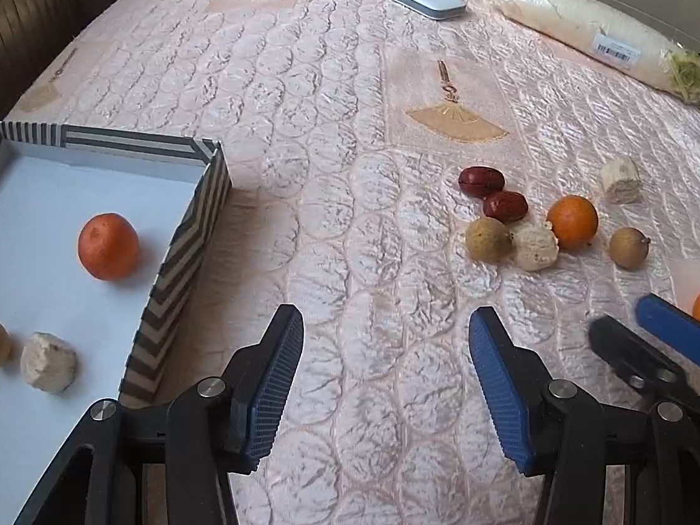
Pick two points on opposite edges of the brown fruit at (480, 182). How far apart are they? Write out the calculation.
Physical size ≈ 2.9 cm
Edges: (457, 182), (504, 182)
Size in the image = 504 - 457 = 47 px
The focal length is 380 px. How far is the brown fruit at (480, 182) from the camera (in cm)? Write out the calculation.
Depth = focal length × physical size / size in the image = 380 × 2.9 / 47 = 23.4 cm
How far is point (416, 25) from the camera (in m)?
0.35
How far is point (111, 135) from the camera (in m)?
0.18
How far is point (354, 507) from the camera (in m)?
0.13
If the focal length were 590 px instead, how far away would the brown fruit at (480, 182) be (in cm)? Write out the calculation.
Depth = focal length × physical size / size in the image = 590 × 2.9 / 47 = 36.4 cm
